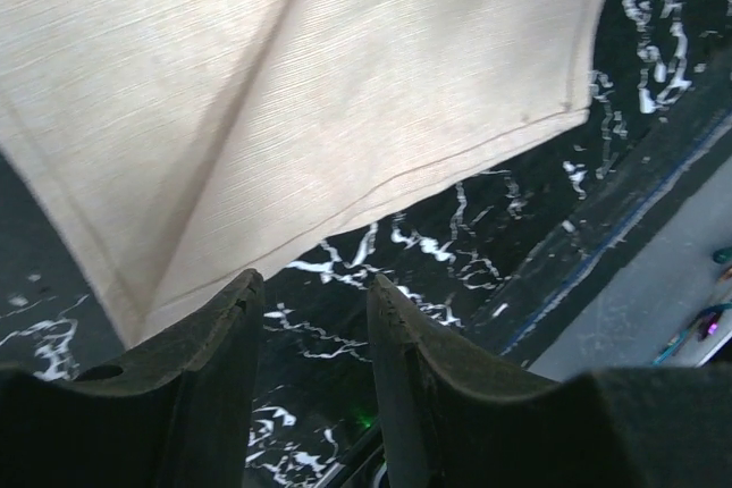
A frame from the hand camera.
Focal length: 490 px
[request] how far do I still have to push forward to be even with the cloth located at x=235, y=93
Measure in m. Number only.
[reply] 0.071
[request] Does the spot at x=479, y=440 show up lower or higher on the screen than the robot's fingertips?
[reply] lower
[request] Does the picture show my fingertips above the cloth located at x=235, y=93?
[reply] no
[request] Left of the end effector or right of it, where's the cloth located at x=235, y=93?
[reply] left
